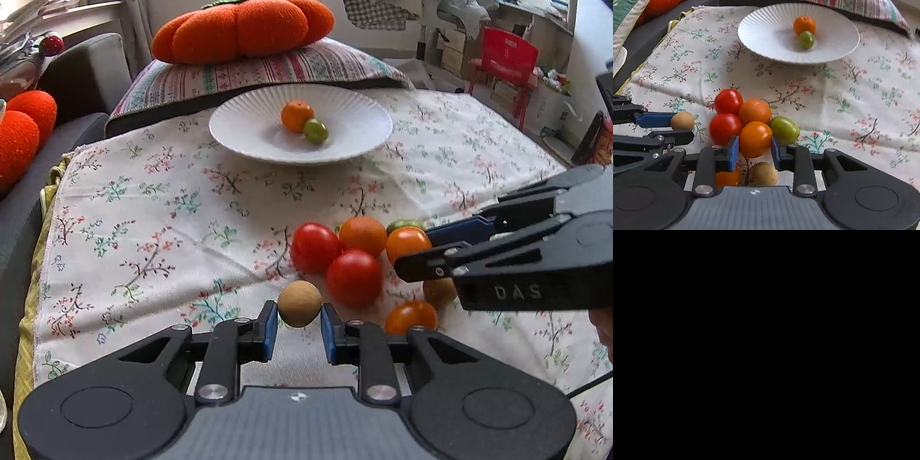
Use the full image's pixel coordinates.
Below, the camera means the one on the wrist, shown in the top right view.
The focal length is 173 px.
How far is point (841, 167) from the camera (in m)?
0.07
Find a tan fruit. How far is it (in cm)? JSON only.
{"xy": [764, 175], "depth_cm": 15.2}
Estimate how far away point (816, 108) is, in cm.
20.7
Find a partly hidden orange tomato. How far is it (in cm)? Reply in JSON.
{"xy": [727, 178], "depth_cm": 13.9}
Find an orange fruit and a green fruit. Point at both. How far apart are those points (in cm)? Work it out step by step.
Orange fruit: at (755, 112), depth ≈ 19.0 cm
Green fruit: at (784, 130), depth ≈ 17.5 cm
Gap in the image plane ≈ 3.6 cm
Depth gap = 19.0 − 17.5 = 1.5 cm
Total distance = √(gap in the image plane² + depth gap²) = √(3.6² + 1.5²) = 3.9 cm
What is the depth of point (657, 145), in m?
0.13
